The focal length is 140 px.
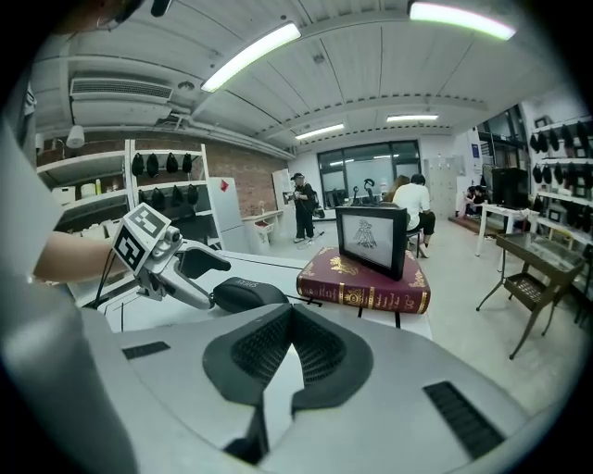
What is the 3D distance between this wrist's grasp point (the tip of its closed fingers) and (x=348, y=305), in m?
0.158

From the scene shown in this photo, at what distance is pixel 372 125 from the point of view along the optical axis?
3142mm

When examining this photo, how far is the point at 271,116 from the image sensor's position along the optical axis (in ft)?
8.348

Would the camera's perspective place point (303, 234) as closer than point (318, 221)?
Yes

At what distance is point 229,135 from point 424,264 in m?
4.091

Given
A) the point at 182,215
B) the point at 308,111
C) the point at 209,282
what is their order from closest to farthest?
the point at 209,282
the point at 182,215
the point at 308,111

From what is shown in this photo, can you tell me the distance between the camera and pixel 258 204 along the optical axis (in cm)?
363.7

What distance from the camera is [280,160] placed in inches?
183.53

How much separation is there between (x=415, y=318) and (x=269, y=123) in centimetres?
401.3

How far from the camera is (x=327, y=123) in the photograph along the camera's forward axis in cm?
313.7

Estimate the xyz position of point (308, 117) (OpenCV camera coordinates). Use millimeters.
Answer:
(288, -2730, 2640)

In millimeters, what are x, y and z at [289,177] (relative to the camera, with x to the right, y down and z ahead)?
(-184, -1776, 4066)

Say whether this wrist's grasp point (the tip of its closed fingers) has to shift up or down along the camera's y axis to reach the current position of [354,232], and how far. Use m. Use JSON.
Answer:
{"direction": "up", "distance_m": 0.058}

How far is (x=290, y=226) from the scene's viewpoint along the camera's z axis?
12.535 ft

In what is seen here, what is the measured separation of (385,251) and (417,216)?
5.911 ft

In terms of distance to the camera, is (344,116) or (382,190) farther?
(382,190)

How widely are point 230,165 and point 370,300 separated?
11.666 feet

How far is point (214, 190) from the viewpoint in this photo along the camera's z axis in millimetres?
1885

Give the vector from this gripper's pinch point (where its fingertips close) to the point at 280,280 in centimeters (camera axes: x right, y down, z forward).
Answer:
(-3.1, 5.8, 23.0)

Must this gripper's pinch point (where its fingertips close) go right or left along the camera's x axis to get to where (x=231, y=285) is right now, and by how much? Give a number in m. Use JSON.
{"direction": "left", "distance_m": 0.107}

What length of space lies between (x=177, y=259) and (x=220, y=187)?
2.181 meters

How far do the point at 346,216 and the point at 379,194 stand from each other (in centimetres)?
494.5

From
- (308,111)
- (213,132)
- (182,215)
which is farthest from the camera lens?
(308,111)

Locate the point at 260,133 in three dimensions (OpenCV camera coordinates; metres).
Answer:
(-0.940, -2.756, 3.230)

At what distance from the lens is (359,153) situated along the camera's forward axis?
13.630ft

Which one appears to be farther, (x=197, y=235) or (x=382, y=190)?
(x=382, y=190)

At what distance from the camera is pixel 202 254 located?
24.2 centimetres
